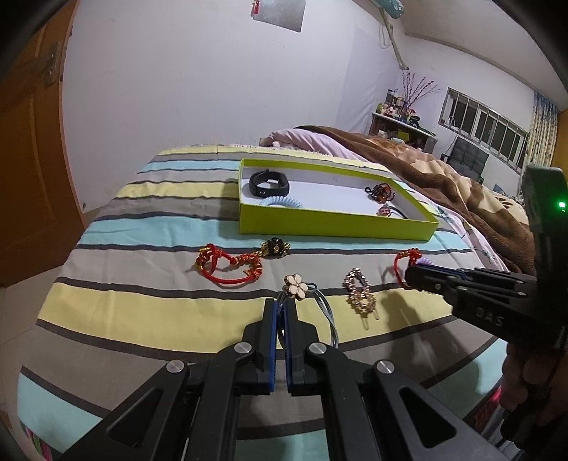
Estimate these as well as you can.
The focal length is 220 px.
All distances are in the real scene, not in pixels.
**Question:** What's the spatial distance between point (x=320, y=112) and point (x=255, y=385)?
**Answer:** approx. 77 in

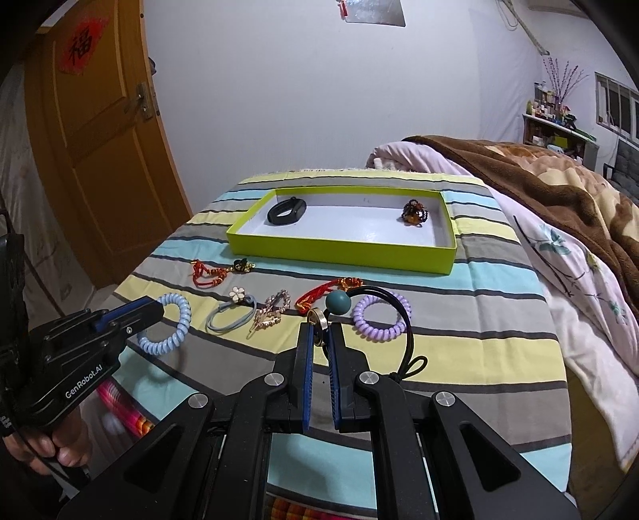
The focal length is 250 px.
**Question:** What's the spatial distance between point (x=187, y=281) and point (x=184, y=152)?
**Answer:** approx. 50 in

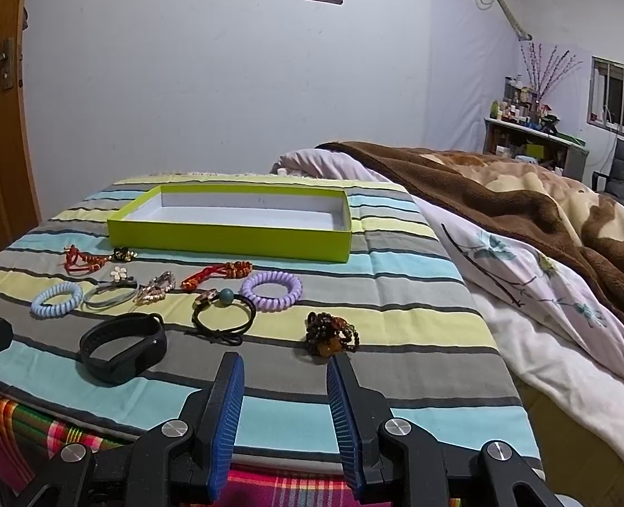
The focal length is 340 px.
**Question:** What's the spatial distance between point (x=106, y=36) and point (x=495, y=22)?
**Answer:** approx. 99 in

